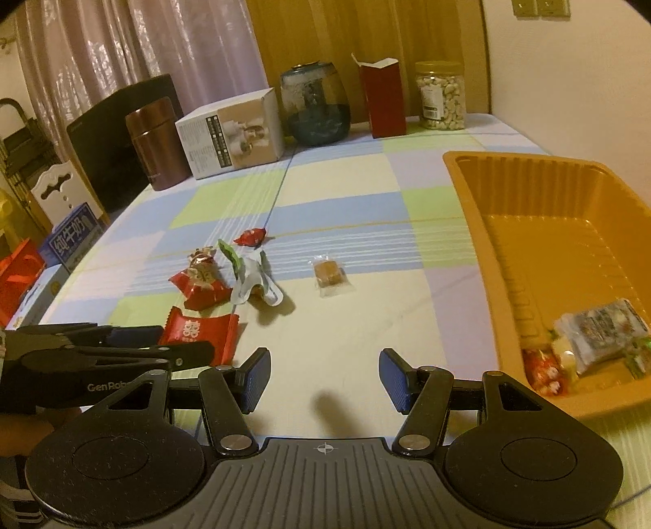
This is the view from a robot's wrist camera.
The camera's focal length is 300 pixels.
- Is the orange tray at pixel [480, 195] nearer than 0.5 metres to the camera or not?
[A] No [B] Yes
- B
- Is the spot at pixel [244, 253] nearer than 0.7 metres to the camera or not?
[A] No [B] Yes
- B
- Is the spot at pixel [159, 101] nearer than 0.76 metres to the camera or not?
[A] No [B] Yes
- B
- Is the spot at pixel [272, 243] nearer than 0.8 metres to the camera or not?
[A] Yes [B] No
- A
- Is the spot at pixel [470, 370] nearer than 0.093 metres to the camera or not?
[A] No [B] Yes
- A
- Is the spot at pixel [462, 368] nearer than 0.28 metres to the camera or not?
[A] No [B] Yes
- B
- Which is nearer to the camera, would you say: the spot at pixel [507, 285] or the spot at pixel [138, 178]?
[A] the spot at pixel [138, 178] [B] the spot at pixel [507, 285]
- B
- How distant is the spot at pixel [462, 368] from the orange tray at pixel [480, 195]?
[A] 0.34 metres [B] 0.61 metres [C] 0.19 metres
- C
